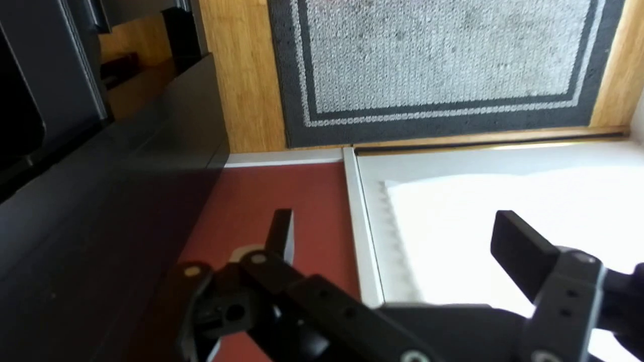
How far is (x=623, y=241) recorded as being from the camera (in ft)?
2.947

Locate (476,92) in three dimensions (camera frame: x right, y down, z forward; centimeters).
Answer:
(53.0, -31.1, 126.8)

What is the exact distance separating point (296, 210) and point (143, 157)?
17.93 inches

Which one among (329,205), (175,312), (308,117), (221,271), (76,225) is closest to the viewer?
(175,312)

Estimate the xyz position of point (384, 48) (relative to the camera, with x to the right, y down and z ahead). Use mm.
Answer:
(203, -438, 1203)

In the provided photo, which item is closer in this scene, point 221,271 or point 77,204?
point 221,271

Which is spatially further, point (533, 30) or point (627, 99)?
point (627, 99)

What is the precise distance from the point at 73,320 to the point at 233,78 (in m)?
0.950

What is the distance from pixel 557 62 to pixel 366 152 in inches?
27.13

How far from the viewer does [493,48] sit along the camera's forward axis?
1190 mm

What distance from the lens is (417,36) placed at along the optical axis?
1179mm

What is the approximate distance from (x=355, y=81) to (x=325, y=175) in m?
0.340

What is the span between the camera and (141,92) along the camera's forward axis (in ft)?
2.687

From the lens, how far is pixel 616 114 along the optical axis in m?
1.309

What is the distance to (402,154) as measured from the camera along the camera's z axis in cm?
137.0

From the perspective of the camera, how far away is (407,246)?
0.909 m

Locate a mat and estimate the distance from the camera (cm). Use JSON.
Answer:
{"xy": [442, 60], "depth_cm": 121.4}

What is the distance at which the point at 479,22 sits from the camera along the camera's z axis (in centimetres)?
115.0
